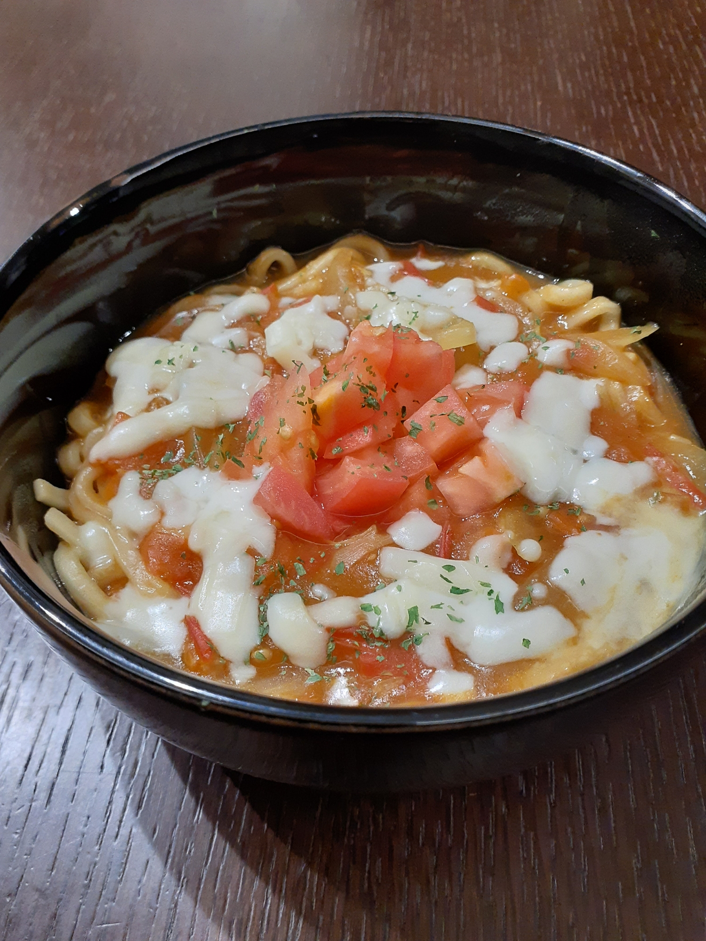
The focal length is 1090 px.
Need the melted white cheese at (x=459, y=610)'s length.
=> 49 mm
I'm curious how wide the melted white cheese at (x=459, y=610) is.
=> 28 mm
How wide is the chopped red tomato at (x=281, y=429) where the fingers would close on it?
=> 17 mm
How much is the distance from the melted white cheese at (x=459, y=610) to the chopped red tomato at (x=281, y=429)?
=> 66 mm
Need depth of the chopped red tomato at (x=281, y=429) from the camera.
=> 278 mm
